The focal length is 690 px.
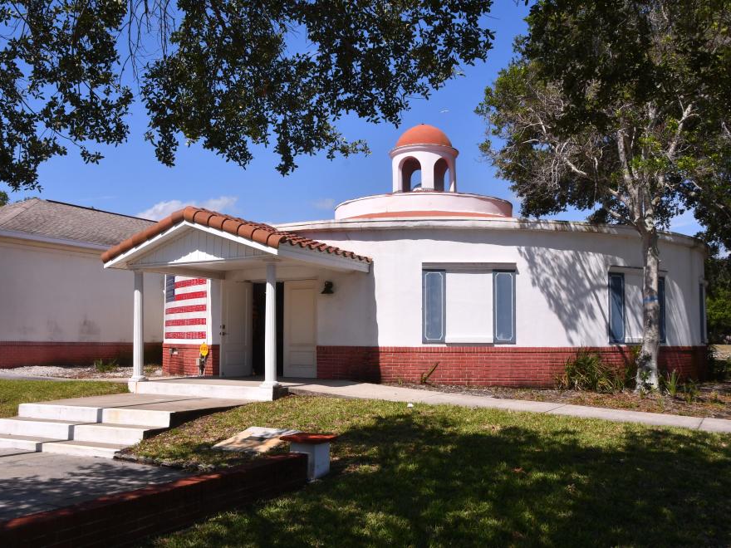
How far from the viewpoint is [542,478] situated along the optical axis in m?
7.39

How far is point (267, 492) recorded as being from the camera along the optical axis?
7.11 metres

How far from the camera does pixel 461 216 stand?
1680cm

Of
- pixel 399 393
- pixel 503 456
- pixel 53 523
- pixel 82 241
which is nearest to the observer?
pixel 53 523

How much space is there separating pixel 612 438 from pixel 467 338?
231 inches

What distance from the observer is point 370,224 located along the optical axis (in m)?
15.2

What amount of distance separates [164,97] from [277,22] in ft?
6.01

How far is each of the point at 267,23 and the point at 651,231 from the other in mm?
9436

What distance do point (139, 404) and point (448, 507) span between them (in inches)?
273

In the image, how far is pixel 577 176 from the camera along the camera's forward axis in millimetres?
18195

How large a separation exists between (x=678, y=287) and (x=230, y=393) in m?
11.3

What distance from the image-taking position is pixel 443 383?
48.4 feet

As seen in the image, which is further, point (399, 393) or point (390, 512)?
point (399, 393)

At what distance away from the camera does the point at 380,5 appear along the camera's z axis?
28.0 ft

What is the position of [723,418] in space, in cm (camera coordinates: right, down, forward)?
(595, 241, 1158)

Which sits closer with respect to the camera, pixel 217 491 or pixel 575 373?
pixel 217 491

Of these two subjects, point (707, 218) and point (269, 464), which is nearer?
point (269, 464)

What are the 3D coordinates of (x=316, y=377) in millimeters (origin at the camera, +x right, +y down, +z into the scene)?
(-1081, 2296, 15396)

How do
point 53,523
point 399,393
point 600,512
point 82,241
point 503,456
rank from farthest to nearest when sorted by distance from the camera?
point 82,241, point 399,393, point 503,456, point 600,512, point 53,523

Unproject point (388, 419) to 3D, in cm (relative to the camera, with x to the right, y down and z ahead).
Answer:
(34, 218, 1038)

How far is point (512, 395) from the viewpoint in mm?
13638

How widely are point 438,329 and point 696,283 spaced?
7758 mm

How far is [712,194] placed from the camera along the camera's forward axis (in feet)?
51.2
